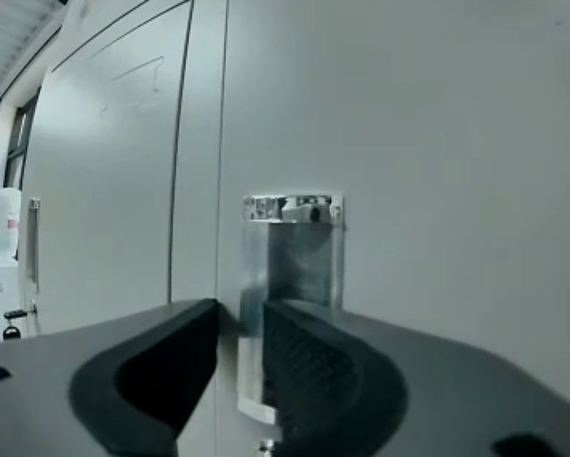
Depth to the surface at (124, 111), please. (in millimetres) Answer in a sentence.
The surface at (124, 111) has a depth from the camera of 129 mm.

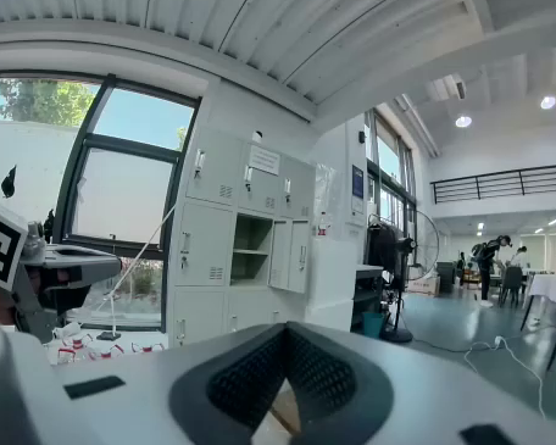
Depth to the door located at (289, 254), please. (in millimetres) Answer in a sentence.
The door located at (289, 254) has a depth from the camera of 1054 mm.

